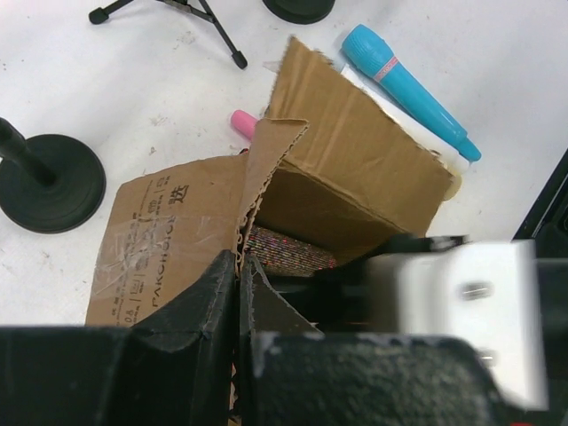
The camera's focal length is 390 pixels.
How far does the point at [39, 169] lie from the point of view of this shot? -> 34.8 centimetres
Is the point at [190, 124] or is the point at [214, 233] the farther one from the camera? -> the point at [190, 124]
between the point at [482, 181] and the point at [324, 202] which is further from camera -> the point at [482, 181]
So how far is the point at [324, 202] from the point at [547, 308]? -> 14.8 centimetres
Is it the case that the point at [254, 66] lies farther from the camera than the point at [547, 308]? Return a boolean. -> true
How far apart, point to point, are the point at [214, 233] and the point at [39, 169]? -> 28.4 centimetres
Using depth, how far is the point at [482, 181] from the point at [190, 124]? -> 39.8 centimetres
